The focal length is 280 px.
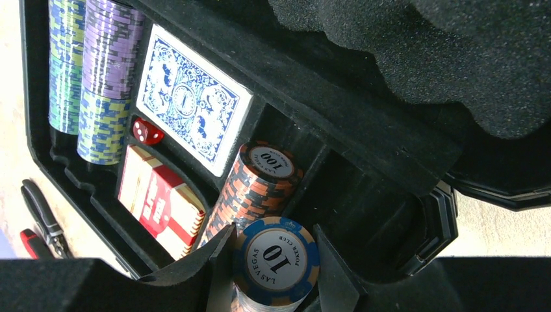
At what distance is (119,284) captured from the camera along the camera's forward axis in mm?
41

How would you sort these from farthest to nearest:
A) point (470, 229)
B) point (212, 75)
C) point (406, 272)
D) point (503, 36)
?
point (212, 75)
point (470, 229)
point (406, 272)
point (503, 36)

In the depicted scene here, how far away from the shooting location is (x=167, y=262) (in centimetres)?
24.3

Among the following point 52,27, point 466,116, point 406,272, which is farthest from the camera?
point 52,27

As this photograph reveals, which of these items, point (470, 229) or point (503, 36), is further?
point (470, 229)

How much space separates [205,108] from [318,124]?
0.092 m

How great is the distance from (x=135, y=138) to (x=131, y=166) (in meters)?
0.025

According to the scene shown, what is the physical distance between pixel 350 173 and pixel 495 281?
0.429 ft

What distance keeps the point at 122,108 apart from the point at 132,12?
7.3cm

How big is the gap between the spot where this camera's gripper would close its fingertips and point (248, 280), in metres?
0.035

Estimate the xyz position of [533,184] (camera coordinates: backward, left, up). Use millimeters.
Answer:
(-71, -64, -6)

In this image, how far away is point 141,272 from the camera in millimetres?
241

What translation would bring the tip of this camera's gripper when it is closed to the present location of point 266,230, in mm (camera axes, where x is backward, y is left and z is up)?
(19, 4, 4)

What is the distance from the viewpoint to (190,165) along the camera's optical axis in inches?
9.05

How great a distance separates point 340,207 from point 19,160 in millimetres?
539

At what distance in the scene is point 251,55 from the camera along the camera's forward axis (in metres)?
0.112

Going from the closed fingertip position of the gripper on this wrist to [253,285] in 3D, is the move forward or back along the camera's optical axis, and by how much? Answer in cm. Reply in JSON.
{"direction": "back", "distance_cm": 3.1}

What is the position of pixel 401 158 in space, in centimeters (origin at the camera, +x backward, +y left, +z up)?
(-9.4, -4.0, 0.0)

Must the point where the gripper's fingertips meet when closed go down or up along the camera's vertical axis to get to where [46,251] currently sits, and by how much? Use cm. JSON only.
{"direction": "down", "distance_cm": 12.4}

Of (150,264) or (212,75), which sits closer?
(212,75)

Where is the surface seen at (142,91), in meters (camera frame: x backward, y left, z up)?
(-0.209, 0.103, 0.050)

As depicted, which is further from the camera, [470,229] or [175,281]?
[470,229]

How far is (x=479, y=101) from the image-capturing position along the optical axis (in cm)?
7.4

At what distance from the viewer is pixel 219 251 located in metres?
0.098

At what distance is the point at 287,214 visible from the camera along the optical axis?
16.8 centimetres

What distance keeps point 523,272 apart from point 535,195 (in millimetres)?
53

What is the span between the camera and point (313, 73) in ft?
0.336
